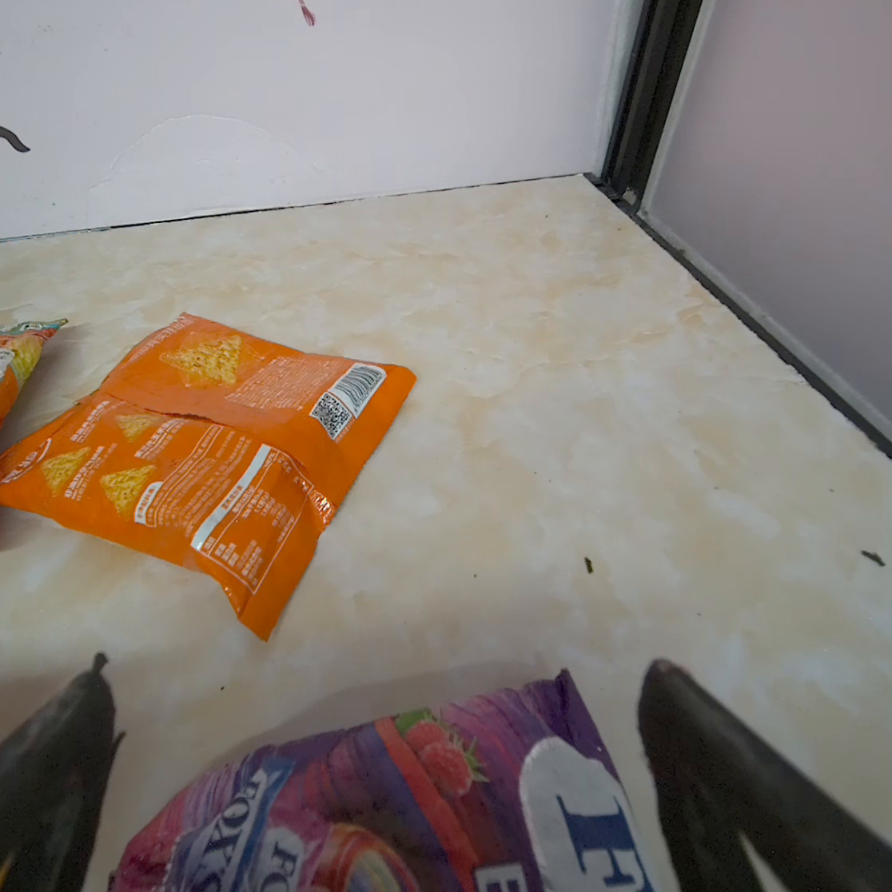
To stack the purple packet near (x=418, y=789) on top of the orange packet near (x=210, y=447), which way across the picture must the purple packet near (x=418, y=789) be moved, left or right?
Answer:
left
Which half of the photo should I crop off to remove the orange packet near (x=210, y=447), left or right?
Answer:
left
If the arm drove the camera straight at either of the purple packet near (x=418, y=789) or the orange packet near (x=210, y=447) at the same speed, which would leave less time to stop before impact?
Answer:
the purple packet
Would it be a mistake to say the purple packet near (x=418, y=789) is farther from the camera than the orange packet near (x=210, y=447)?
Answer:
yes
